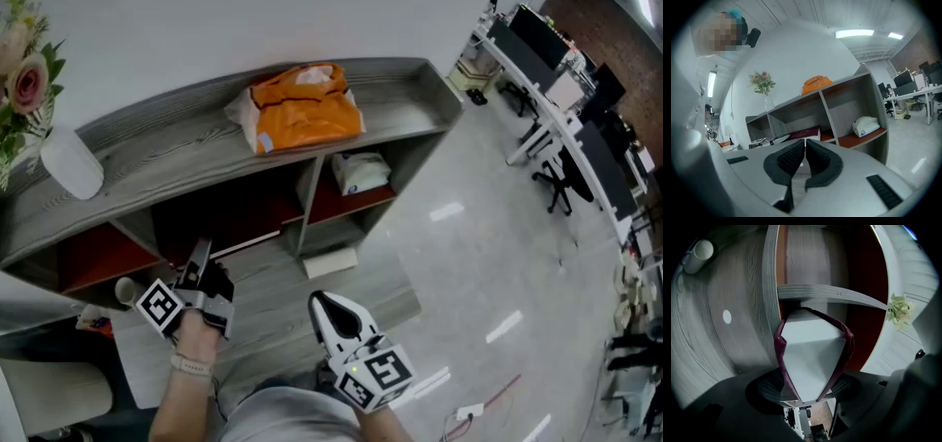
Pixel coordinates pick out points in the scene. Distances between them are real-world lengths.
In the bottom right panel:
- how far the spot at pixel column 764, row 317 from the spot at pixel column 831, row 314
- Approx. 8.1 inches
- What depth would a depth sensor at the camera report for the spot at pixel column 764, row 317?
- Approx. 6.5 inches
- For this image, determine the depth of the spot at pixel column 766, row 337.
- Approx. 7.4 inches
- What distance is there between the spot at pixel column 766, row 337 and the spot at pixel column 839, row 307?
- Approx. 10.1 inches
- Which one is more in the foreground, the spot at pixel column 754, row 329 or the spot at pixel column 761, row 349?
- The spot at pixel column 754, row 329
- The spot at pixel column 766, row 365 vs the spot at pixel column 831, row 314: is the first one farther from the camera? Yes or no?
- Yes
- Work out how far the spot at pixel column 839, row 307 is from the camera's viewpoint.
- Approx. 7.5 inches
